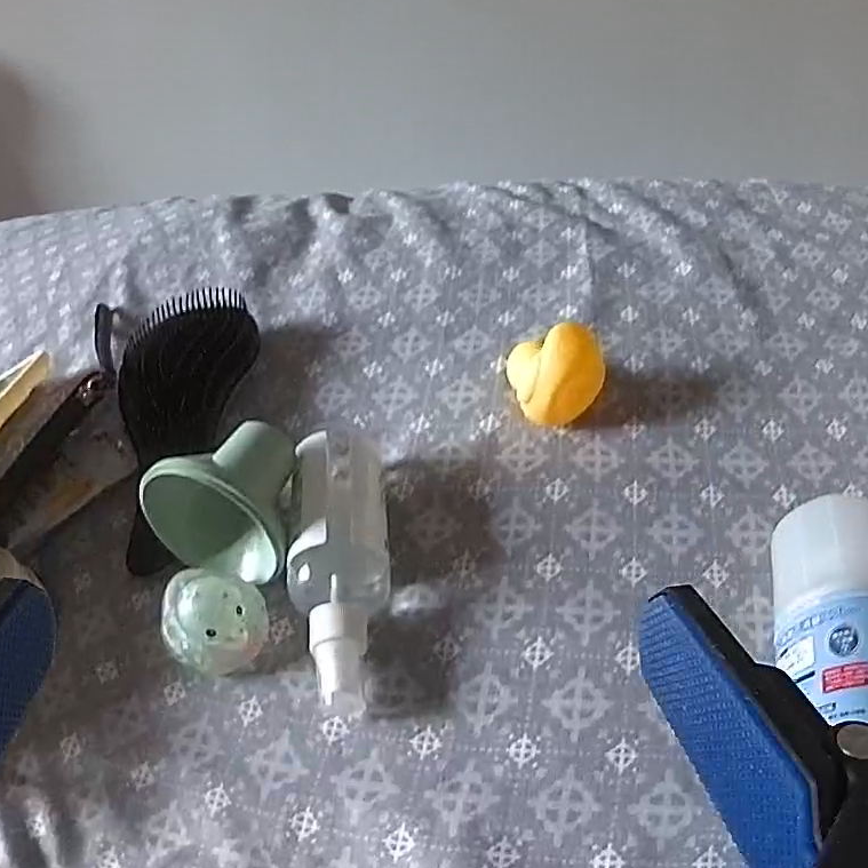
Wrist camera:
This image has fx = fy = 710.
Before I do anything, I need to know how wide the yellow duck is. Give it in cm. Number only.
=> 4.1
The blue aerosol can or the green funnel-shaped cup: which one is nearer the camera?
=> blue aerosol can
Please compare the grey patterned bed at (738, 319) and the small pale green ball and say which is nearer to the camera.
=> small pale green ball
